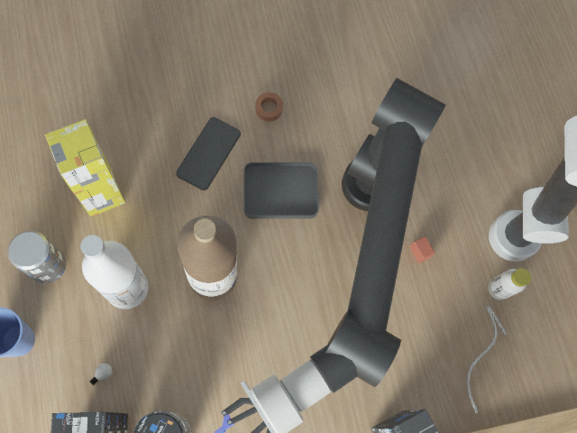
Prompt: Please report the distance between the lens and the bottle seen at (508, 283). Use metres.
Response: ~1.164 m

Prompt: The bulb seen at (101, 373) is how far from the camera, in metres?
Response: ~1.126 m

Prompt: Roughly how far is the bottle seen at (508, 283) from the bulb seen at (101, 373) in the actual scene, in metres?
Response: ~0.716 m

